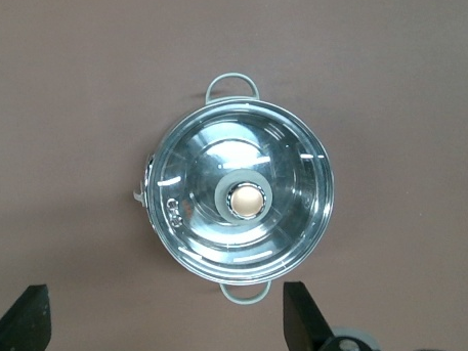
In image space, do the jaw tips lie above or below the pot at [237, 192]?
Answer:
Below.
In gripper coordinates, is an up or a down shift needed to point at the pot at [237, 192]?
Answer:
Down.
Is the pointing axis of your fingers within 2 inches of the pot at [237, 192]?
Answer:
No.
